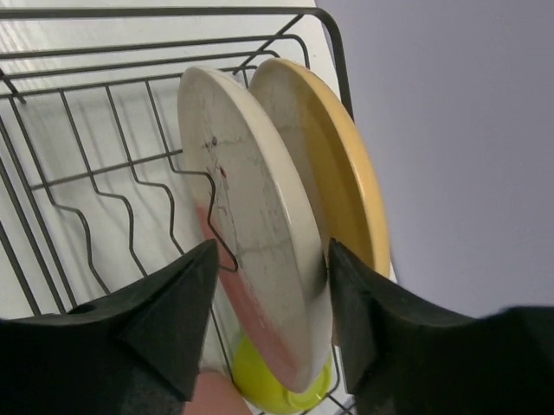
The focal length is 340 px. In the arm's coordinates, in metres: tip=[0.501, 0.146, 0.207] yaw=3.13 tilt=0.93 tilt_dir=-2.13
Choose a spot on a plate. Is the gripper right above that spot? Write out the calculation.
Plate: pixel (287, 283)
Going straight down, the gripper lands at: (271, 247)
Error right in the image ≈ 0.011 m
Error up in the image ≈ -0.020 m
Image right, in the arm's axes = (cos(yaw), sin(yaw)) = (cos(3.13), sin(3.13)) = (-1.000, 0.012)
Image up, in the arm's axes = (-sin(yaw), cos(yaw)) = (-0.012, -1.000)
Move = error right × image right + error up × image up = 0.011 × (-1.000, 0.012) + (-0.020) × (-0.012, -1.000) = (-0.011, 0.020) m
New position = tip + move = (0.501, 0.146) + (-0.011, 0.020) = (0.490, 0.166) m
Length of the move = √((-0.011)² + 0.020²) = 0.023 m
Lined up (within 0.02 m)? 0.023 ≥ 0.02, so no
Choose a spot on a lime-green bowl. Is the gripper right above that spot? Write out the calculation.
Lime-green bowl: pixel (256, 384)
Going straight down, the gripper lands at: (271, 247)
Error right in the image ≈ 0.068 m, after correcting for the viewing angle (in raw pixels, the point is left of the landing spot)
Error up in the image ≈ -0.172 m
Image right, in the arm's axes = (cos(yaw), sin(yaw)) = (cos(3.13), sin(3.13)) = (-1.000, 0.012)
Image up, in the arm's axes = (-sin(yaw), cos(yaw)) = (-0.012, -1.000)
Move = error right × image right + error up × image up = 0.068 × (-1.000, 0.012) + (-0.172) × (-0.012, -1.000) = (-0.066, 0.173) m
New position = tip + move = (0.501, 0.146) + (-0.066, 0.173) = (0.435, 0.319) m
Length of the move = √((-0.066)² + 0.173²) = 0.185 m
Lined up (within 0.02 m)? 0.185 ≥ 0.02, so no
